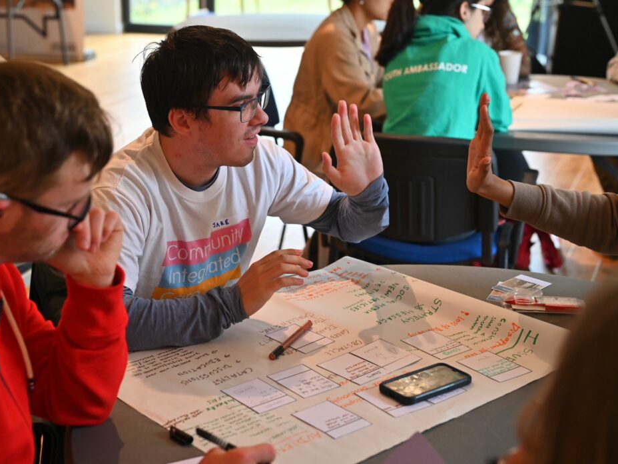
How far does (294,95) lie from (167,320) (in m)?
2.14

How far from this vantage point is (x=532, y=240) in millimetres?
4050

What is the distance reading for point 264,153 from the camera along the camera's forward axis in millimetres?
1787

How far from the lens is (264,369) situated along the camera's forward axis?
1271 mm

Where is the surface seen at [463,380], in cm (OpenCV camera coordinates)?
(24, 23, 122)

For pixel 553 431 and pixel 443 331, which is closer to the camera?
pixel 553 431

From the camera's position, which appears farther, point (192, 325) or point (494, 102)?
point (494, 102)

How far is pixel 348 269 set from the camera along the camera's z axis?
1.68 metres

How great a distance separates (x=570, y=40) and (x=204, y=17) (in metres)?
3.11

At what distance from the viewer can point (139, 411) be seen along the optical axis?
116 centimetres

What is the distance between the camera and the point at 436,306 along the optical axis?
1501 mm

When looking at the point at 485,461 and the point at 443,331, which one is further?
the point at 443,331

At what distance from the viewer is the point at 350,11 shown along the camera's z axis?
10.9 feet

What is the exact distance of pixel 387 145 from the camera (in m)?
2.38

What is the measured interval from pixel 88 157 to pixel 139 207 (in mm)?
552

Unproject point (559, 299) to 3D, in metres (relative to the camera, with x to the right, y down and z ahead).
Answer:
(0.48, 0.13, 1.52)

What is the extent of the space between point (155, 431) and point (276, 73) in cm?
734

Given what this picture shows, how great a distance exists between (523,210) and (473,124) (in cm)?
109

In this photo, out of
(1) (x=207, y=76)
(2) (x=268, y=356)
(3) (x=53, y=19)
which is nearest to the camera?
(2) (x=268, y=356)

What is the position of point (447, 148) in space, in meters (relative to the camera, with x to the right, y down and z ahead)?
(0.41, -0.25, 2.34)

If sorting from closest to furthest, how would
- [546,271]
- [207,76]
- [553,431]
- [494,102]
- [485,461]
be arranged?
1. [553,431]
2. [485,461]
3. [207,76]
4. [494,102]
5. [546,271]

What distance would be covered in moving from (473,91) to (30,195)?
1.98 meters

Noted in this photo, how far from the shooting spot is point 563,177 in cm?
523
